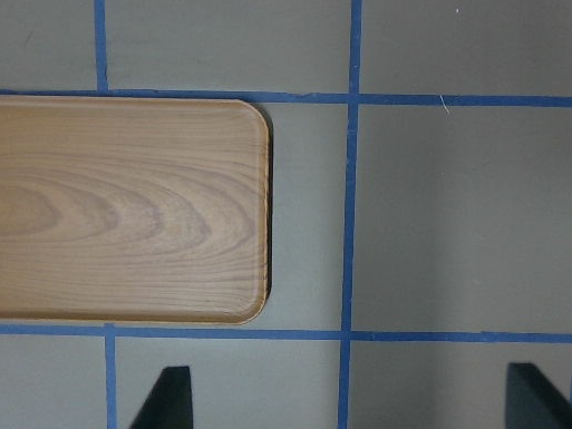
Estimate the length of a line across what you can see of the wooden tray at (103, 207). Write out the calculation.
Actual span ≈ 22.3 cm
Edge pixels: (106, 319), (110, 98)
Span in pixels = √((110 − 106)² + (319 − 98)²) = 221 px
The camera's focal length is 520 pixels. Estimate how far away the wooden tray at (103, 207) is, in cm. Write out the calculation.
Distance from the camera = focal length × actual span ÷ span in pixels = 520 × 22.3 ÷ 221 = 52.5 cm
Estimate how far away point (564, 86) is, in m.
0.501
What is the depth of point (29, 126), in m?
0.506
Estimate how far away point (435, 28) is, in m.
0.495
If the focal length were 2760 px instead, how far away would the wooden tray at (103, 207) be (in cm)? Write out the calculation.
Distance from the camera = focal length × actual span ÷ span in pixels = 2760 × 22.3 ÷ 221 = 278.5 cm
